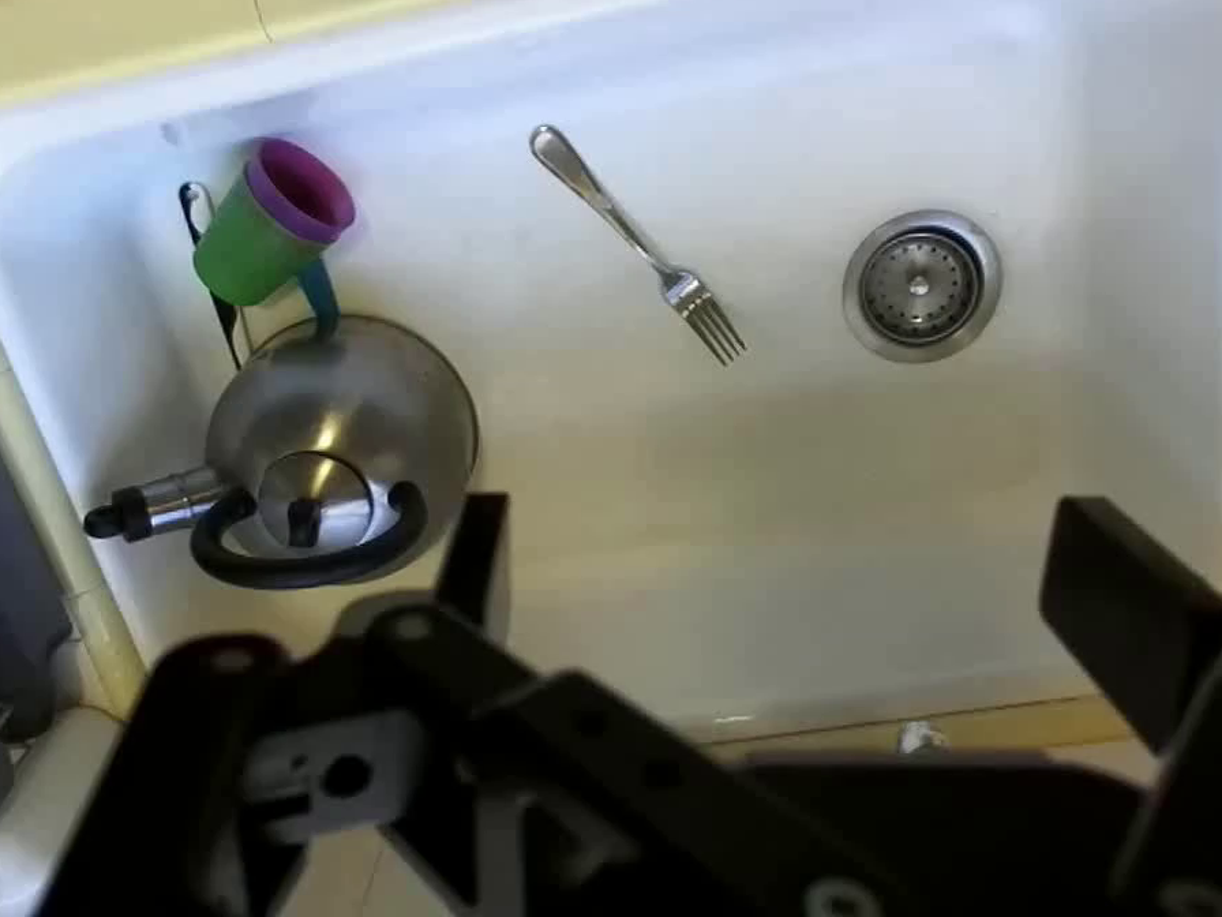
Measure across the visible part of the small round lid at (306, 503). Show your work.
Physical size ≈ 7.7 cm
Edges: (257, 503), (373, 503)
Size in pixels = 373 - 257 = 116 px
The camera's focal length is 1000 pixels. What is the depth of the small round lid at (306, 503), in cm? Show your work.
Distance from the camera = focal length × physical size / size in pixels = 1000 × 7.7 / 116 = 66.4 cm
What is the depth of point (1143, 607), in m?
0.133
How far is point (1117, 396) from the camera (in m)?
0.702
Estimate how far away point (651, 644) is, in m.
0.835
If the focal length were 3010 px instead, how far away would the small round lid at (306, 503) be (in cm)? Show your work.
Distance from the camera = focal length × physical size / size in pixels = 3010 × 7.7 / 116 = 199.8 cm
